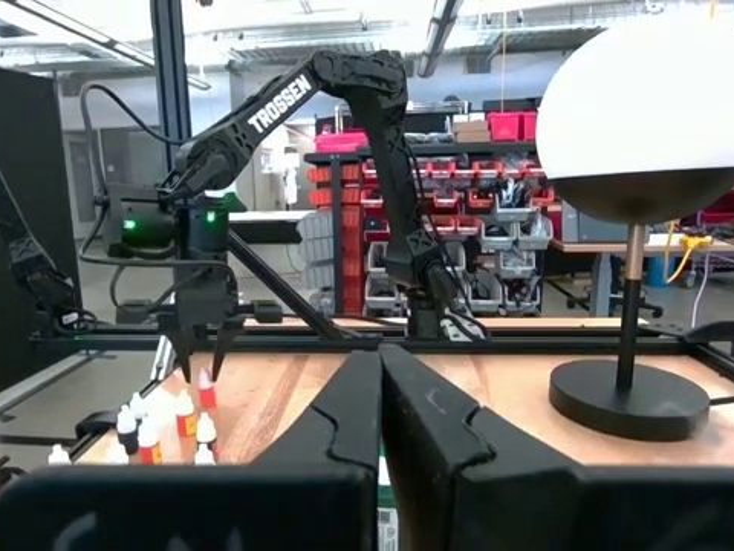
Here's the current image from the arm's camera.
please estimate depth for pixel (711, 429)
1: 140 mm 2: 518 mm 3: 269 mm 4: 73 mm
2
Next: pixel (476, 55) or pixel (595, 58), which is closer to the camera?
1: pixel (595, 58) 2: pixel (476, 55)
1
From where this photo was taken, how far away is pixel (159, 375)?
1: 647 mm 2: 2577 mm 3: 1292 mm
1
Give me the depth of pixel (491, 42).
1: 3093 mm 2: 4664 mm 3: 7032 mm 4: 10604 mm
2
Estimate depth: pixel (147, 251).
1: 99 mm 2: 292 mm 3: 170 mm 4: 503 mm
4
